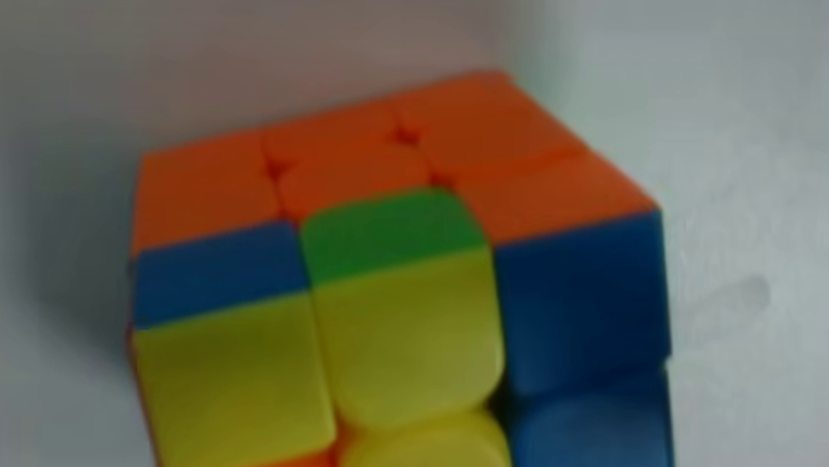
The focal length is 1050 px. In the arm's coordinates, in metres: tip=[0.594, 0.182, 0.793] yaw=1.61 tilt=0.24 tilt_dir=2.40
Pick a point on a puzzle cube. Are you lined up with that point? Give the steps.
Puzzle cube: pixel (399, 335)
Spot straight below the gripper: (408, 411)
Gap right in the image: about -0.002 m
Gap up in the image: about 0.013 m
Image right, in the arm's axes = (cos(yaw), sin(yaw)) = (cos(1.61), sin(1.61)) = (-0.039, 0.999)
Image up, in the arm's axes = (-sin(yaw), cos(yaw)) = (-0.999, -0.039)
Move = gap right * image right + gap up * image up = -0.002 * (-0.039, 0.999) + 0.013 * (-0.999, -0.039) = (-0.013, -0.003) m
Goal = tip + move = (0.594, 0.182) + (-0.013, -0.003) = (0.581, 0.179) m
Length of the move = sqrt((-0.013)^2 + (-0.003)^2) = 0.013 m
Lined up (within 0.02 m)? 0.013 < 0.02, so yes
